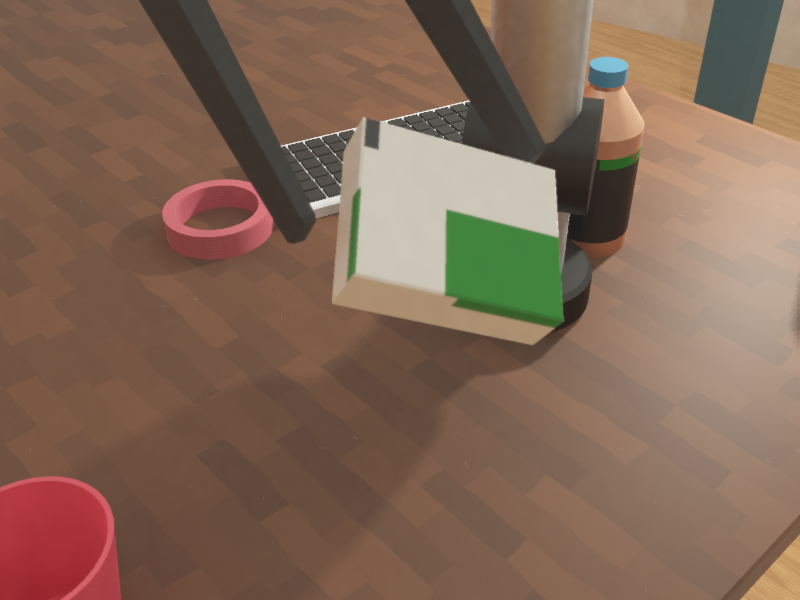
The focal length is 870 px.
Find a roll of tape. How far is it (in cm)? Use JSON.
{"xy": [219, 239], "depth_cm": 76.0}
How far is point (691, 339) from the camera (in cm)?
67.6
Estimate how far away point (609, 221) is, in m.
0.742
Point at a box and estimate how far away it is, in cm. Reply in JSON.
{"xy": [447, 235], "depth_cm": 28.8}
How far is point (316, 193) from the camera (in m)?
0.824
